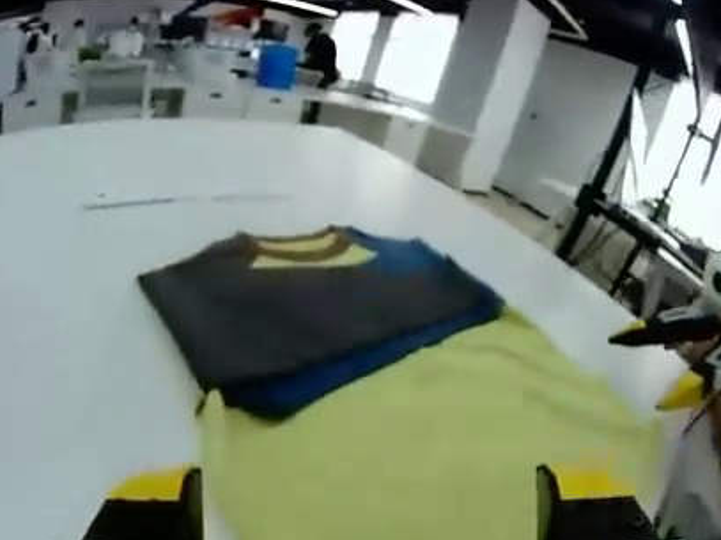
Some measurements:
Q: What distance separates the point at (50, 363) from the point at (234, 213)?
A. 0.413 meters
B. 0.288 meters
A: B
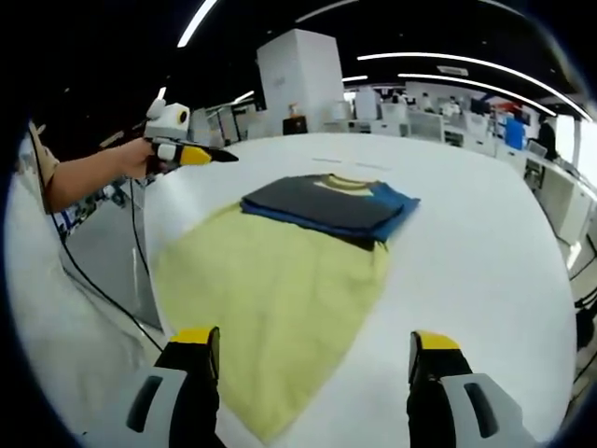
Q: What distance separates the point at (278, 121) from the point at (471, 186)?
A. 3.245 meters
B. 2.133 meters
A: A
